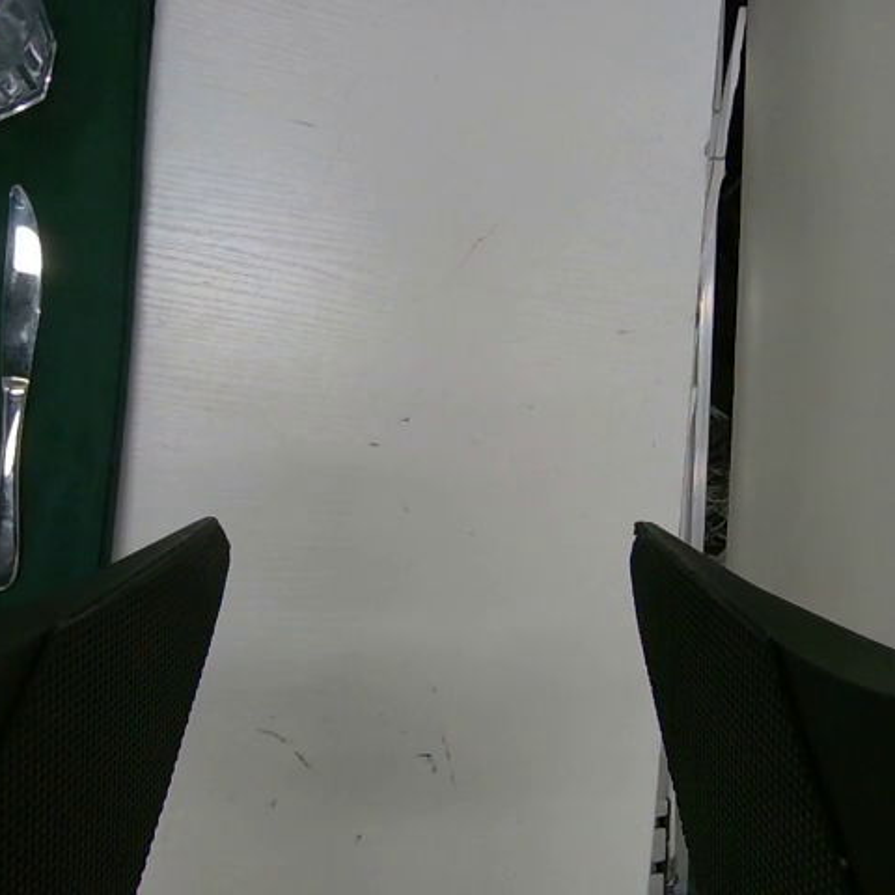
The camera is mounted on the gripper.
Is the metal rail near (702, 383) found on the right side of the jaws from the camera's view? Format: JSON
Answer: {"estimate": true}
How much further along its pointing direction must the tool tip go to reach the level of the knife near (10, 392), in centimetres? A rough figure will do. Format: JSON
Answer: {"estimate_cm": 16}
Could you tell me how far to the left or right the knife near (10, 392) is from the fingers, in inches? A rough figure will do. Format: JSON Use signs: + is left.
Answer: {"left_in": 8}
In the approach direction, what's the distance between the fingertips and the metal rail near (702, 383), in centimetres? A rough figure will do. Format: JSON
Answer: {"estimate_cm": 25}
